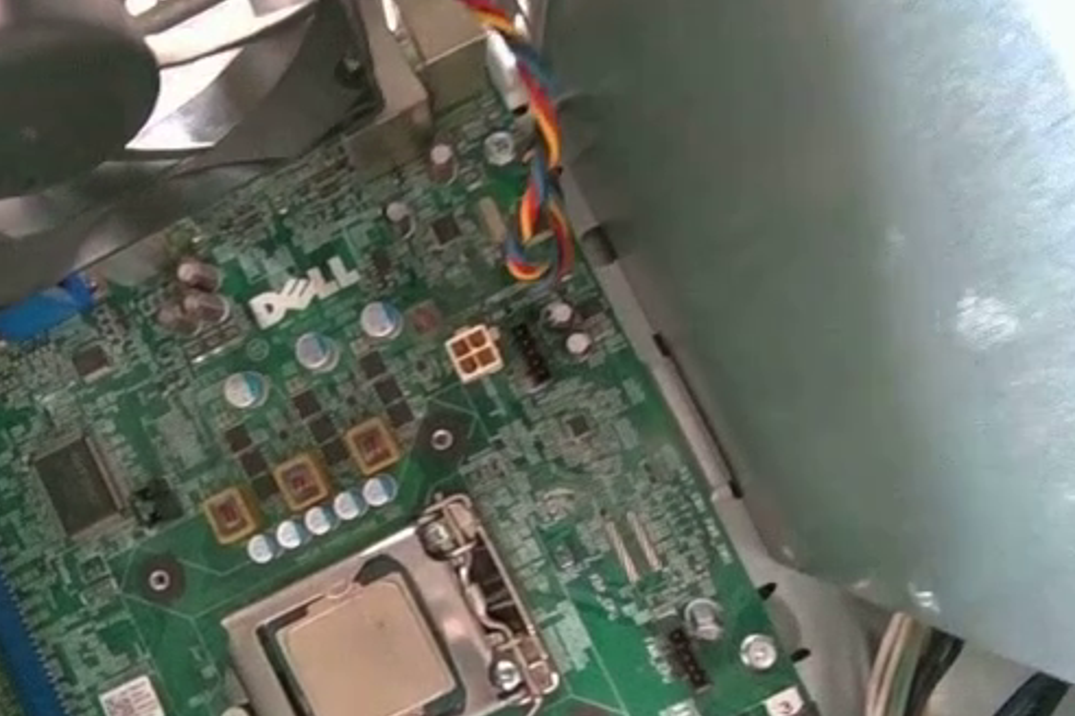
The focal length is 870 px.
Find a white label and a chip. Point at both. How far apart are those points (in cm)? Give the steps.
White label: at (130, 706), depth ≈ 20.6 cm
Chip: at (73, 472), depth ≈ 20.6 cm
Gap across the image ≈ 5.8 cm
Depth gap = 20.6 - 20.6 = 0.0 cm
Total distance = √(gap across the image² + depth gap²) = √(5.8² + 0.0²) = 5.8 cm
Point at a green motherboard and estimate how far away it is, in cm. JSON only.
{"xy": [311, 426], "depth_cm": 20.6}
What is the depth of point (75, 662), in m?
0.207
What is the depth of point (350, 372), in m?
0.207
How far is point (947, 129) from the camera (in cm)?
7.8
